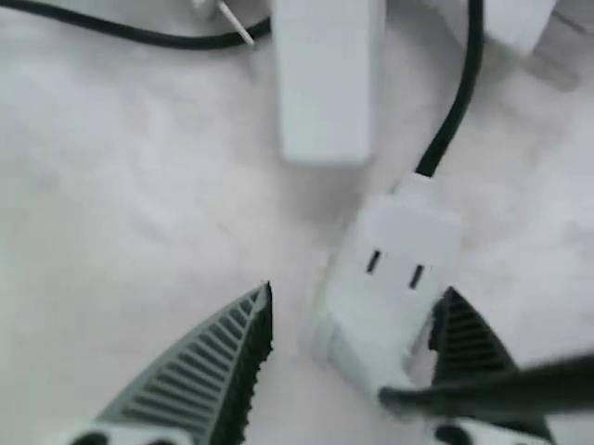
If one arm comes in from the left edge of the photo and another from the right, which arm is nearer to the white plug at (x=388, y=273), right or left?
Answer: Right.
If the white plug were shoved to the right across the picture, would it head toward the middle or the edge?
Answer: The edge.
